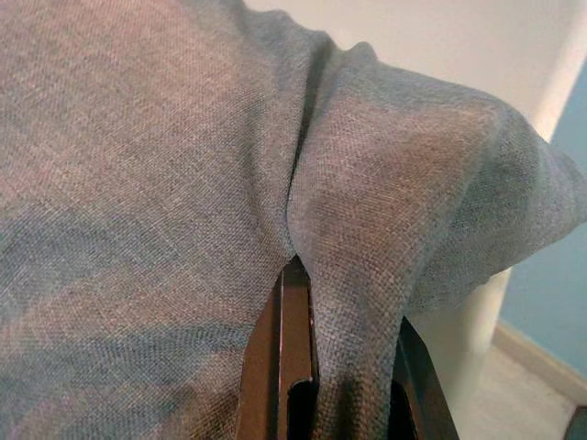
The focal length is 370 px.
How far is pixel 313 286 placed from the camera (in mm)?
76

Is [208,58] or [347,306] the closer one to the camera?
[347,306]

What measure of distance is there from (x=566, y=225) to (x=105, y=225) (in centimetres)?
13.8

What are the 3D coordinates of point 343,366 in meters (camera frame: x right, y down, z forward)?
(0.009, 0.027, 0.065)

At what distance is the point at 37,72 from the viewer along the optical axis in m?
0.10

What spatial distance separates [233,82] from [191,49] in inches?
0.63

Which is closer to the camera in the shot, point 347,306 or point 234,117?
point 347,306

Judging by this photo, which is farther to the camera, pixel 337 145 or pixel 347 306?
pixel 337 145

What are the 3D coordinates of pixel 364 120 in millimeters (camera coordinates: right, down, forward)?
(19, -25, 100)

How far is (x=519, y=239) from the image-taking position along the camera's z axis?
116mm

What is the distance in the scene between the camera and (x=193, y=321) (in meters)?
0.09

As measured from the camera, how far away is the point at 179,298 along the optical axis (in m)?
0.10

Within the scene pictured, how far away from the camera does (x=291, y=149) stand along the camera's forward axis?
4.21 inches

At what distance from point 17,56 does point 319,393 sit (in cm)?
11.7

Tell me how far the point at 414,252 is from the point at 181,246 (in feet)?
0.20

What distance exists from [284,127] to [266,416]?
0.254 ft

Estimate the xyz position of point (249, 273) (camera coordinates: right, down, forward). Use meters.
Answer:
(-0.012, 0.016, 0.102)

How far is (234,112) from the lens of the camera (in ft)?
0.37

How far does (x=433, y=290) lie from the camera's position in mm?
110

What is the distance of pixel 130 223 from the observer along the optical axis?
0.09 m
